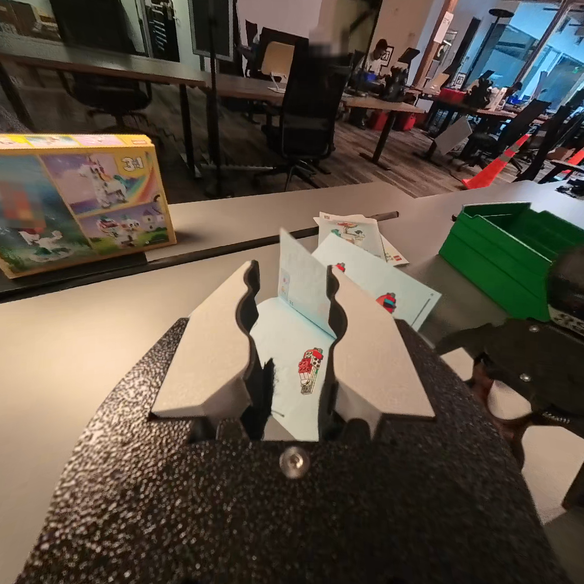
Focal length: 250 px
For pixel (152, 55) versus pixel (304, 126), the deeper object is pixel (152, 55).
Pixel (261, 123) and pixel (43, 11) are 10.2 ft apart.
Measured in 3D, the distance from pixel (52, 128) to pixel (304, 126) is 8.2 ft.
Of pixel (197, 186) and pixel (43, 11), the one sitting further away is pixel (43, 11).
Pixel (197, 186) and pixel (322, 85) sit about 4.0 ft from each other.
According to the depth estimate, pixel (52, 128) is 7.8 ft from the camera.
